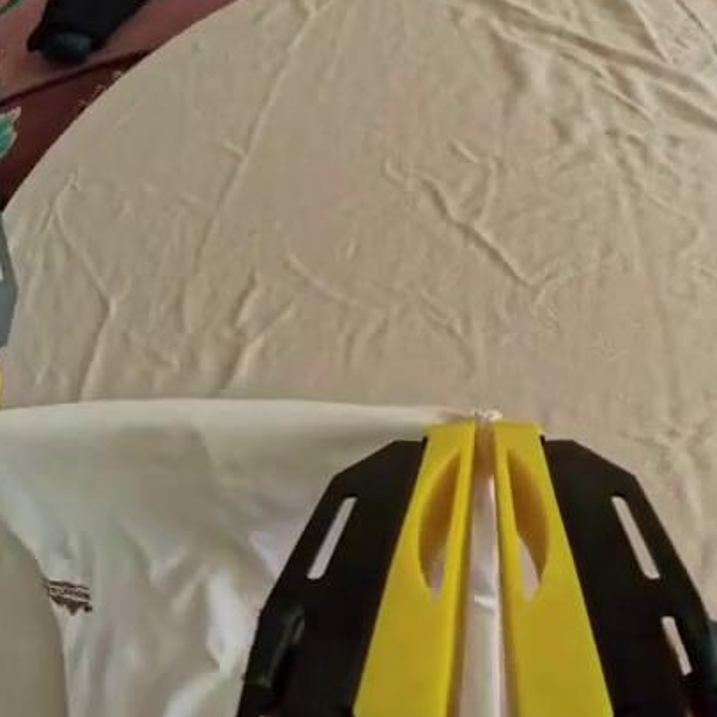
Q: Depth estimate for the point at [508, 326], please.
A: 28.0 centimetres
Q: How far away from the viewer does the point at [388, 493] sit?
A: 9.5 centimetres
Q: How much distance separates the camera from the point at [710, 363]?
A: 24.9 centimetres
